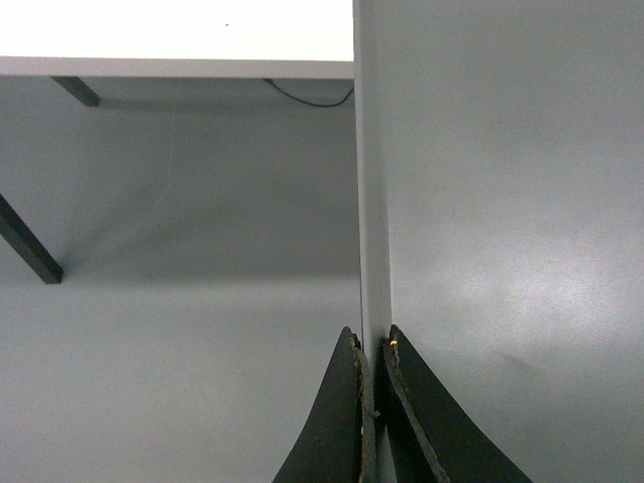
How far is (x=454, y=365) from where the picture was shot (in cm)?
10.4

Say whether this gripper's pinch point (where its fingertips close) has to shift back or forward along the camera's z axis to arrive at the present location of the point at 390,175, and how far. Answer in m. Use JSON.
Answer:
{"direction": "forward", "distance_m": 0.023}

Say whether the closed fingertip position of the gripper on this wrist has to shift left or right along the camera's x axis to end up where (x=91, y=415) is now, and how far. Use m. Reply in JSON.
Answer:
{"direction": "left", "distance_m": 0.531}

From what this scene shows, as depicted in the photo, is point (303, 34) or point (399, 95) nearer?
point (399, 95)

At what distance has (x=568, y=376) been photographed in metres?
0.10

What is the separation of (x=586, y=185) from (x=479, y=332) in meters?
0.06

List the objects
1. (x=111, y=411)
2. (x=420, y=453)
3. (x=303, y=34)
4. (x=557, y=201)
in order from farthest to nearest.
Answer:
(x=111, y=411) → (x=303, y=34) → (x=557, y=201) → (x=420, y=453)

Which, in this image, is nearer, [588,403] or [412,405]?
[412,405]

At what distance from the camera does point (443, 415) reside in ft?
0.23

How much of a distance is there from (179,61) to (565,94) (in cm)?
28.9

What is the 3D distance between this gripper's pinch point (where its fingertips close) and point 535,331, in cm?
4.4

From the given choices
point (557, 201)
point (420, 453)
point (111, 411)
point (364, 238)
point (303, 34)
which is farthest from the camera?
point (111, 411)

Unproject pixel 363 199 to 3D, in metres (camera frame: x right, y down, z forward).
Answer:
(0.008, -0.012, 0.101)

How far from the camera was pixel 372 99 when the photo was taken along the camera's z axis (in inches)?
4.83

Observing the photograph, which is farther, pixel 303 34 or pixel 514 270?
pixel 303 34

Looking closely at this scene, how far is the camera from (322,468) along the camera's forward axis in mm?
60

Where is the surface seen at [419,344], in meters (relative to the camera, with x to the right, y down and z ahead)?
(0.023, 0.024, 0.105)

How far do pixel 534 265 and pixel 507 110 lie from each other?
2.00 inches

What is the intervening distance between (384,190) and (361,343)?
0.05 metres

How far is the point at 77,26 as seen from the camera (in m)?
0.33

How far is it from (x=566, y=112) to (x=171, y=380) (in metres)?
0.97

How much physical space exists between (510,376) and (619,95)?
10.0 cm

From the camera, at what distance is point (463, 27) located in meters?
0.14

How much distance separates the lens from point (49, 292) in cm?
98.7

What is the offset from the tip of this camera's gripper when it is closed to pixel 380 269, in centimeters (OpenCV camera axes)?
(0.4, -1.8, 0.3)

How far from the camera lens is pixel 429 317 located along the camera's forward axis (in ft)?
0.35

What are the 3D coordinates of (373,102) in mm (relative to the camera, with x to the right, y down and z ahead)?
(13, -45, 124)
